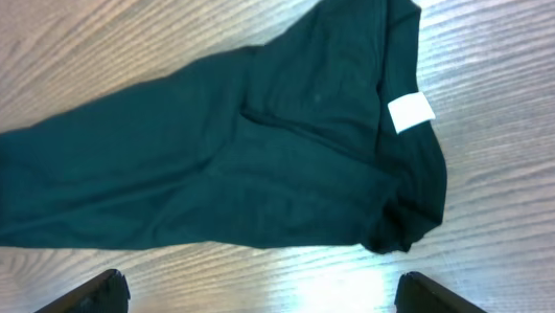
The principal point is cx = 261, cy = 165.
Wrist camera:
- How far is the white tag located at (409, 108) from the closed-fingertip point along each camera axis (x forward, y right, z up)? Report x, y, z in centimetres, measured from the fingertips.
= (20.4, 13.1, 8.5)
